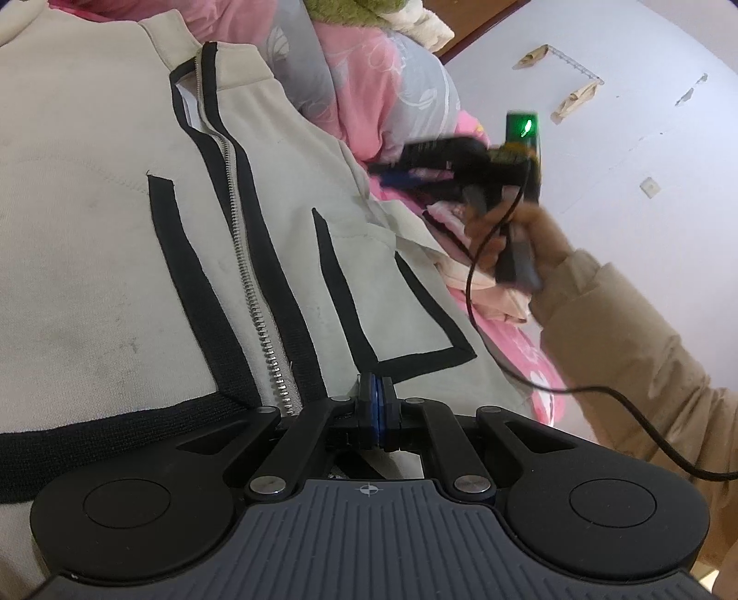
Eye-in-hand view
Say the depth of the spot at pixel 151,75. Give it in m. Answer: 0.189 meters
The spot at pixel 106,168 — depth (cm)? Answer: 10.7 centimeters
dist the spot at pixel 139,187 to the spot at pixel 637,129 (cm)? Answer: 196.5 centimeters
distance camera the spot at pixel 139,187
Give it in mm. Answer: 120 millimeters
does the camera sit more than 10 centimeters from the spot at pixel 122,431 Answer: No
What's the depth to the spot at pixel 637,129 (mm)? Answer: 1168 millimeters
